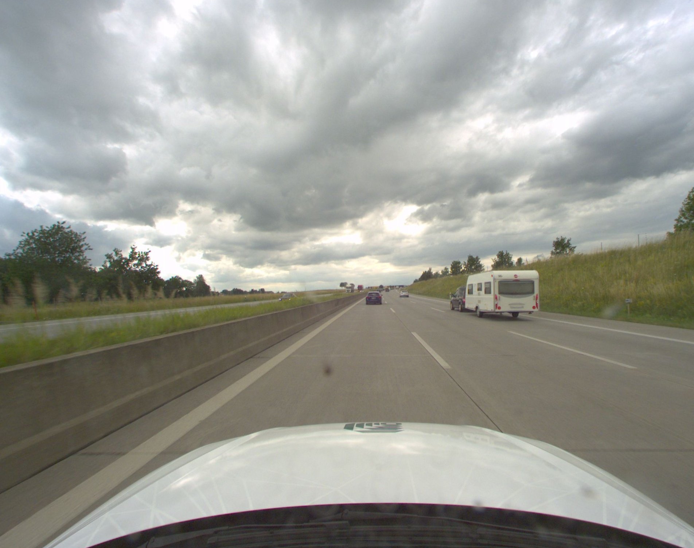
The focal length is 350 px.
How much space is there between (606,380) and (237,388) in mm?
5964

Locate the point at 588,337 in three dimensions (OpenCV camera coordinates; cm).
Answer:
(758, 196, 1055)

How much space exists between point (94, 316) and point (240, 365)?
26138 millimetres

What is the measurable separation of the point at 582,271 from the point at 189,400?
1464 inches

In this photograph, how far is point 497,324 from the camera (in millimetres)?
14961

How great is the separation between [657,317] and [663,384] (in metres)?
15.8

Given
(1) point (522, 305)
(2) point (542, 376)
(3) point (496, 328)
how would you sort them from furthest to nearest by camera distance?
(1) point (522, 305) > (3) point (496, 328) > (2) point (542, 376)

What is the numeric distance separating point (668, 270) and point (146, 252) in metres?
58.0

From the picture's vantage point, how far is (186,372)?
5754 mm

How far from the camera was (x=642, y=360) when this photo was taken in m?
6.94

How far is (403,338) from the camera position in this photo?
36.6 ft

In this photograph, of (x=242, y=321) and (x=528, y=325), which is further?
(x=528, y=325)

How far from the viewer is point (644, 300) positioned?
1945cm

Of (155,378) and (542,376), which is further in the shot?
(542,376)

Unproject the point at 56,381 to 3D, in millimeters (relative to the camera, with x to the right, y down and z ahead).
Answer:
(-2803, 1038, 3568)

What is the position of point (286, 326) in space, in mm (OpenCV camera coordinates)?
(-2065, 1809, 12363)

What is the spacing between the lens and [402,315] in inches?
841

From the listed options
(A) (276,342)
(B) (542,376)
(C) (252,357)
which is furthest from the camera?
(A) (276,342)

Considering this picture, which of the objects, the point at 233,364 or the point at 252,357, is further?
the point at 252,357

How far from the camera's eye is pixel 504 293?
15653mm

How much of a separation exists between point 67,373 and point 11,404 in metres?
0.60

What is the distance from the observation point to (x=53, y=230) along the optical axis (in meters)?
39.7

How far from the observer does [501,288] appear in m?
15.6
